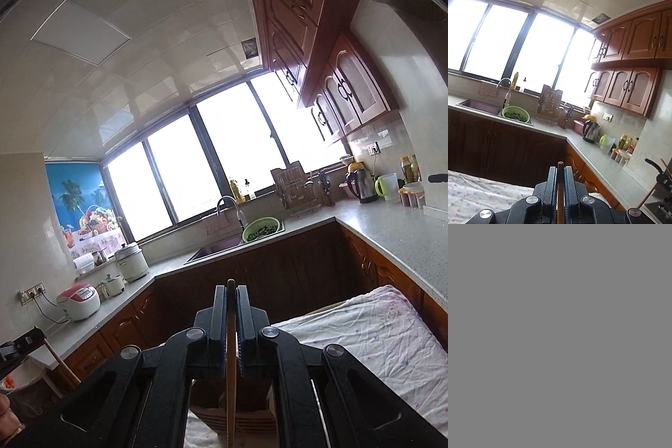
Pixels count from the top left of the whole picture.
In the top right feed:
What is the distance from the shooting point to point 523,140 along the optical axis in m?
1.395

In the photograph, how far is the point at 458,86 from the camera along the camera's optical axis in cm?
160.8

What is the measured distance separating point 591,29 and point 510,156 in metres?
2.074

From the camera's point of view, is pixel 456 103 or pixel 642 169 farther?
pixel 456 103

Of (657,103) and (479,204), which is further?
(657,103)

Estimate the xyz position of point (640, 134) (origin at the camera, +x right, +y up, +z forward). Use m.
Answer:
(0.775, -0.192, 1.315)

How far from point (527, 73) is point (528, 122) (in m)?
0.827

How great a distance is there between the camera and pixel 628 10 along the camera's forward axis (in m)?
1.222

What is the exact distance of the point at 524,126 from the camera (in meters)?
1.374

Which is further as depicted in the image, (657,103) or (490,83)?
(490,83)

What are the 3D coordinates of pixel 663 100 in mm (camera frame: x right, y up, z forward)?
(769, 111, 939)

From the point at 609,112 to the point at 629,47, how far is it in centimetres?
92.8

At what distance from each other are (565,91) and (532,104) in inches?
22.70

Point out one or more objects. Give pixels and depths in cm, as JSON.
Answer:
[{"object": "dotted cloth", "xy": [450, 202], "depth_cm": 32.7}]

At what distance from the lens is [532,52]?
78.94 inches

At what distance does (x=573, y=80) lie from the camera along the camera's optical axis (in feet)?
7.359

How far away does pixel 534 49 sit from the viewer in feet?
6.581

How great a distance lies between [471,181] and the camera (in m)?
0.476
